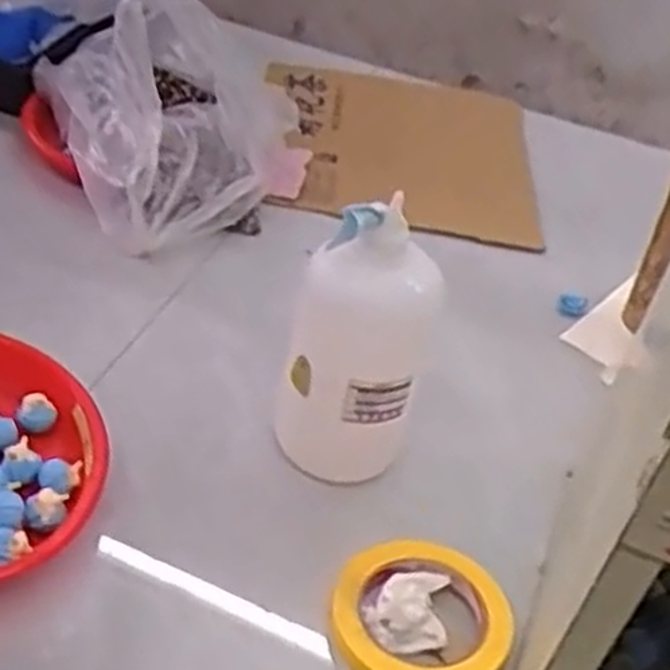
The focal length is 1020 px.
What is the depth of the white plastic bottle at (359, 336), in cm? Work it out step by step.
Edge pixels: (401, 191), (317, 479)
True size ~ 20.7 cm
Size in pixels = sqrt((401 - 317)**2 + (479 - 191)**2) = 300 px
Depth = focal length * true size / size in pixels = 1020 * 20.7 / 300 = 70.4 cm
